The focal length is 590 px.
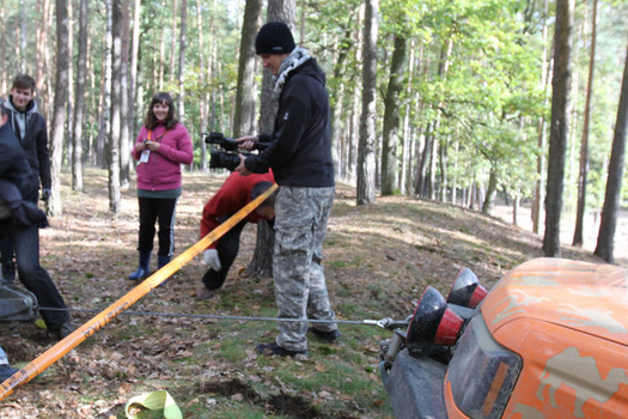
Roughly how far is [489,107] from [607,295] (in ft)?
53.1

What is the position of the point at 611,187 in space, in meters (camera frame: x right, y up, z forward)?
(7.63, 0.56, 16.14)

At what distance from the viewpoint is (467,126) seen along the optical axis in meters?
19.1

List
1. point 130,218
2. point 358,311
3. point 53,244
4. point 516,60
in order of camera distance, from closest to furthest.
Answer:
point 358,311 → point 53,244 → point 130,218 → point 516,60

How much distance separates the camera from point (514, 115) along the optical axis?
2241 cm

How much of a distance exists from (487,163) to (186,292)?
52.3 feet

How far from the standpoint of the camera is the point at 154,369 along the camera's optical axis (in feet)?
15.0

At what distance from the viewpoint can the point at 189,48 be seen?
44.7 m

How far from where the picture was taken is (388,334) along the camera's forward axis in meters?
6.05

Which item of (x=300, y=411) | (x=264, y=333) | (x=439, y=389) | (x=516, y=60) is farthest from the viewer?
(x=516, y=60)

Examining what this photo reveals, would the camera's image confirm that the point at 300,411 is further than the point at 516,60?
No

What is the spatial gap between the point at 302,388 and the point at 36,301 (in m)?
2.58

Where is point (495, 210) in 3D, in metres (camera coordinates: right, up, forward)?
(16.25, -0.08, 55.30)

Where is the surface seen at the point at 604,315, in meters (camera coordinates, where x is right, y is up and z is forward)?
(1.09, -0.40, 2.36)

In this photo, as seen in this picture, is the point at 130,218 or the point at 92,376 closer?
the point at 92,376

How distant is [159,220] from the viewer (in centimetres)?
712

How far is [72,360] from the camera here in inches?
180

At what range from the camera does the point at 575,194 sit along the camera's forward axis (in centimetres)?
4322

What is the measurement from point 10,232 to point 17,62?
118ft

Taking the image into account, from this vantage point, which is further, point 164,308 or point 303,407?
point 164,308

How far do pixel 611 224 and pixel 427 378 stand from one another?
15.8 meters

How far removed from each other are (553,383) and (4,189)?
4.29m

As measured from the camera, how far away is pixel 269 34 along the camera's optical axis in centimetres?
463
